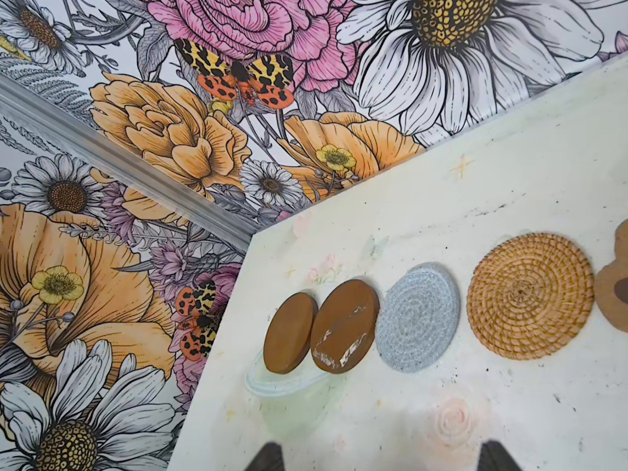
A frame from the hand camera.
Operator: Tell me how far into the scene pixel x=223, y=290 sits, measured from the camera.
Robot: about 85.4 cm
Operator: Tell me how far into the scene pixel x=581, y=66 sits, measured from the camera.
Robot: about 36.3 cm
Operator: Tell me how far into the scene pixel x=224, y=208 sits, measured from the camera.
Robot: about 85.8 cm
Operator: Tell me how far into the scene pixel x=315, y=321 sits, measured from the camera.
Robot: about 49.0 cm
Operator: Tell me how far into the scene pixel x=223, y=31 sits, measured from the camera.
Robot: about 48.5 cm
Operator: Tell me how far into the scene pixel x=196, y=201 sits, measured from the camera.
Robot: about 83.5 cm
